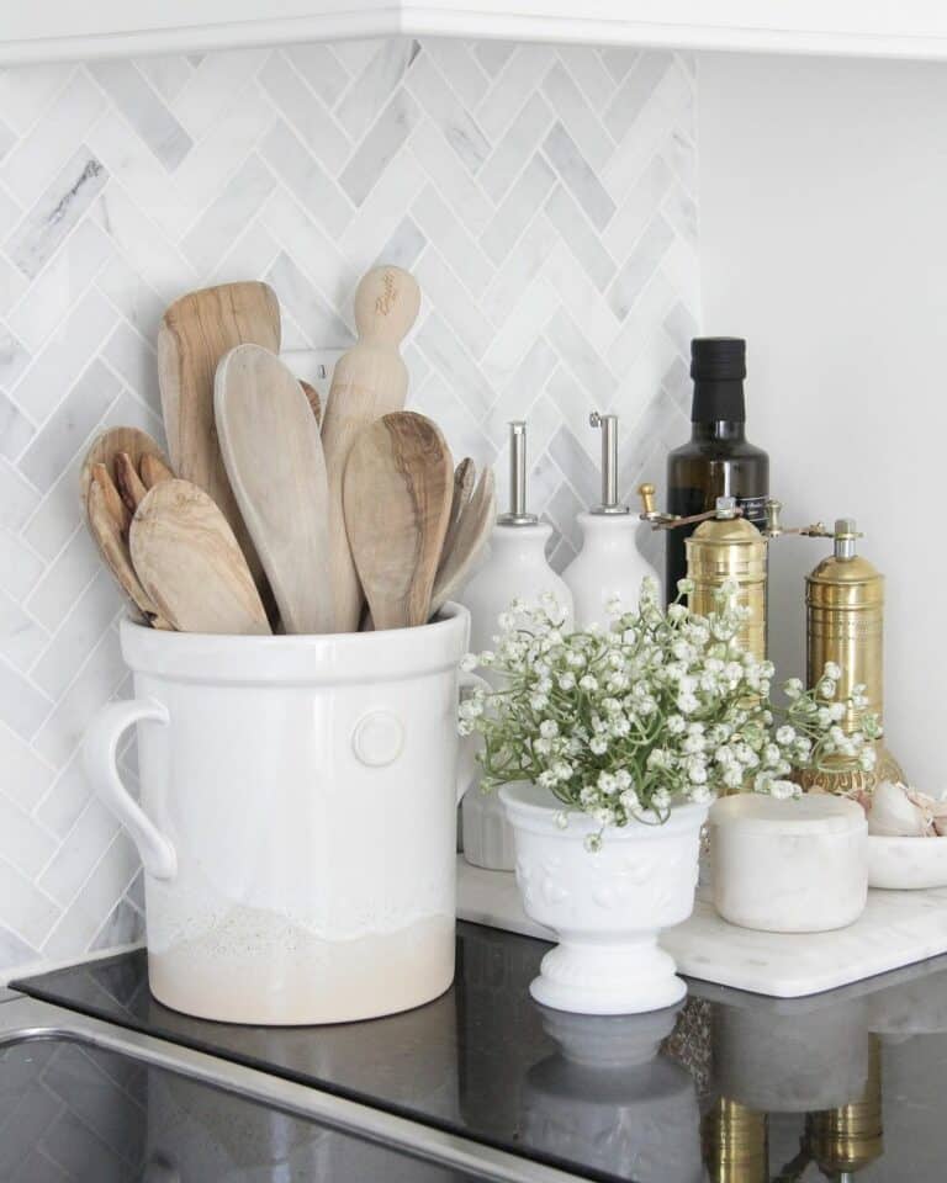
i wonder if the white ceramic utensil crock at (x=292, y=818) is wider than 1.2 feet No.
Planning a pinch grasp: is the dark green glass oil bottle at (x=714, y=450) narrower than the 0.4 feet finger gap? Yes.
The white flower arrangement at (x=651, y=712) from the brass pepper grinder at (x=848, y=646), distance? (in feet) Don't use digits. One foot.
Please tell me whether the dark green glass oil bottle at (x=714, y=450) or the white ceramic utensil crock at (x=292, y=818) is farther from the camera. The dark green glass oil bottle.
